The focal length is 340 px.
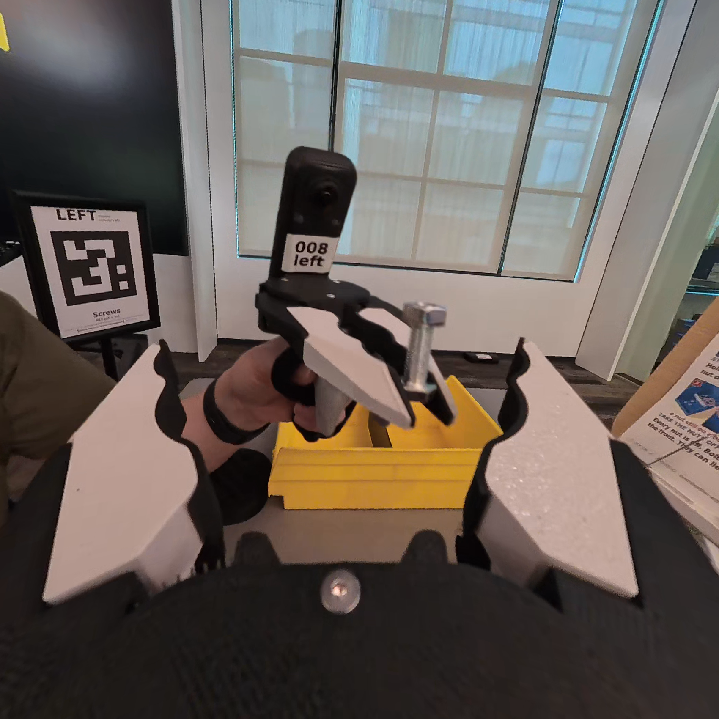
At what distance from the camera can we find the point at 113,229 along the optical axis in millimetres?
725

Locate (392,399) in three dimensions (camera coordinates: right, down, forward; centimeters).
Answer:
(1.2, 1.6, 13.5)

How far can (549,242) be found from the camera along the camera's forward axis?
3037 mm

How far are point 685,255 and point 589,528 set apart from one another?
3.77 meters

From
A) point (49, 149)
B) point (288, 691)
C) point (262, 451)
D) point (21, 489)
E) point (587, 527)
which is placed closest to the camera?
point (288, 691)

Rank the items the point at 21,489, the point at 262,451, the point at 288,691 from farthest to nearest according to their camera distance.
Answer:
the point at 21,489 > the point at 262,451 > the point at 288,691

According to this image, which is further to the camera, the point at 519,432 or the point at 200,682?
the point at 519,432

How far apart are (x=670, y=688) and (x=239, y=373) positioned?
25.3cm

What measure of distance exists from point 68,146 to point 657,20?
12.478ft

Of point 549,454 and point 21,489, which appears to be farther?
point 21,489

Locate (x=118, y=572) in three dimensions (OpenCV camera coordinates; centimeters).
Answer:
(-4.0, 3.5, 5.5)

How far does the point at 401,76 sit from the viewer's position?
246.1cm

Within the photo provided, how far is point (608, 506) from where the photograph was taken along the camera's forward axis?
0.224ft

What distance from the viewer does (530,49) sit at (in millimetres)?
2503

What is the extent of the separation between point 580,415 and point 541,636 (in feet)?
0.19

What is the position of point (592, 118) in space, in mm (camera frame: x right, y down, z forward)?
(1812, -1898, 2725)

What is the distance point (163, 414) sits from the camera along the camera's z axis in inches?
3.50

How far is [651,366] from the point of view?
3.02m

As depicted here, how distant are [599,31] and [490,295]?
78.42 inches

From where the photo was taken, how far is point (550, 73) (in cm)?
257.7

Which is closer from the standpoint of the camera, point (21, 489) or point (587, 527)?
point (587, 527)

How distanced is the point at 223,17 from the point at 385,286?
6.929 feet

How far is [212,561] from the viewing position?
342 mm
